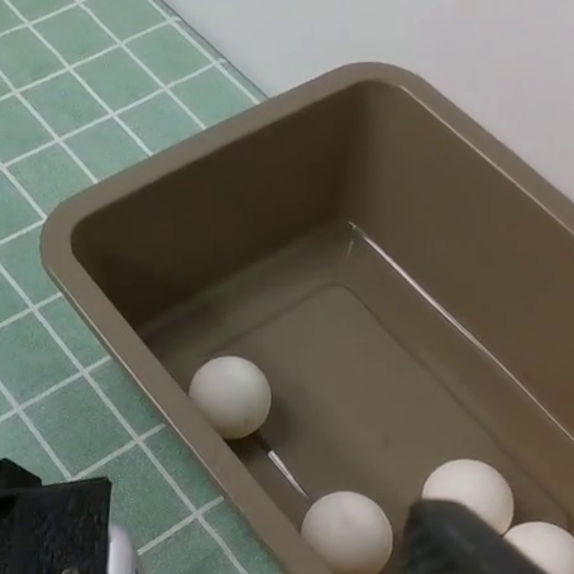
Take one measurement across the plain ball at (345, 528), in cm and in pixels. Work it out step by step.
True span: about 3.9 cm
Endpoints: (320, 499), (382, 569)
Apparent span = sqrt((382 - 320)^2 + (569 - 499)^2) = 94 px
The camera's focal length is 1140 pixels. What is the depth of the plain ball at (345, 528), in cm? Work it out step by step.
Distance = focal length * true span / apparent span = 1140 * 3.9 / 94 = 47.3 cm
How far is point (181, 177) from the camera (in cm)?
55.1
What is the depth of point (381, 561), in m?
0.500
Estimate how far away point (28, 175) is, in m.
0.661
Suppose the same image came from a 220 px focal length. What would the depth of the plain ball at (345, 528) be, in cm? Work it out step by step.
Distance = focal length * true span / apparent span = 220 * 3.9 / 94 = 9.1 cm
